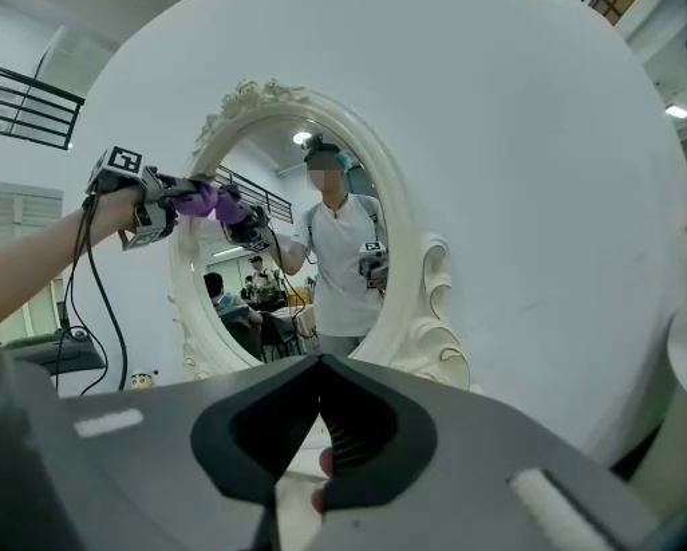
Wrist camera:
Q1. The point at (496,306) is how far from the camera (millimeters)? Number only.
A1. 303

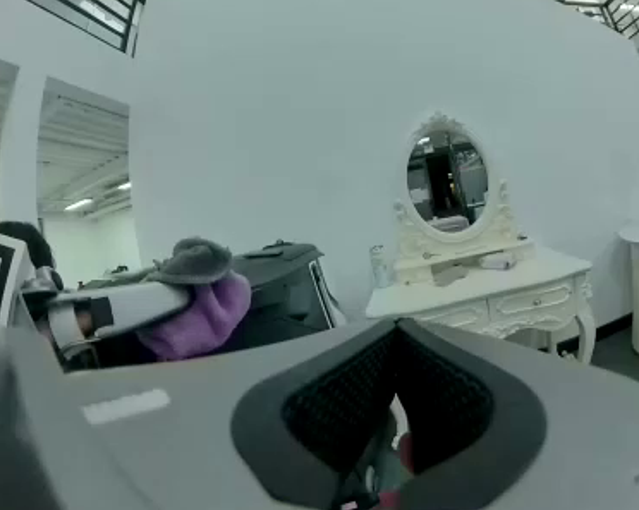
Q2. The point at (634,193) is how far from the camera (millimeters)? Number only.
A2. 807

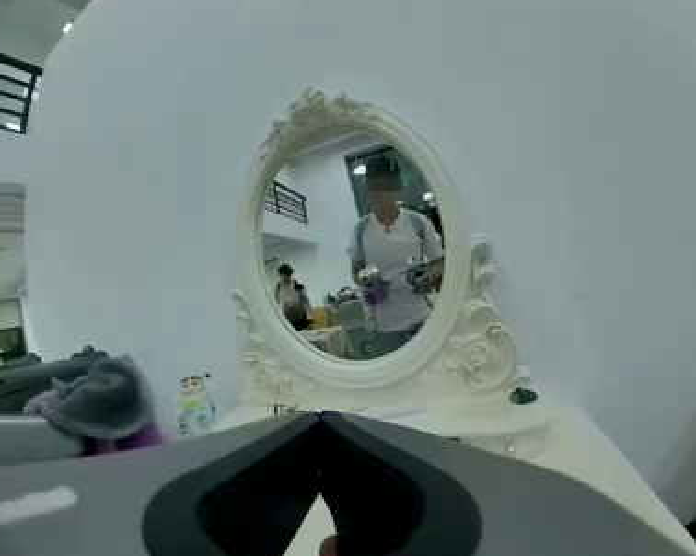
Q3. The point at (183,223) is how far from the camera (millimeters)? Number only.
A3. 695

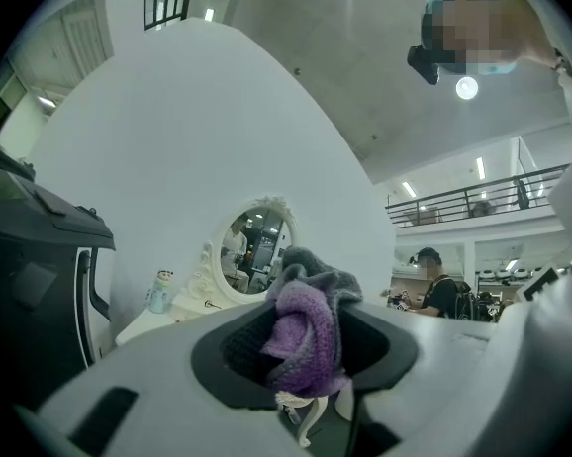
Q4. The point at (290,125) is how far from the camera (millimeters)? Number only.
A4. 1107

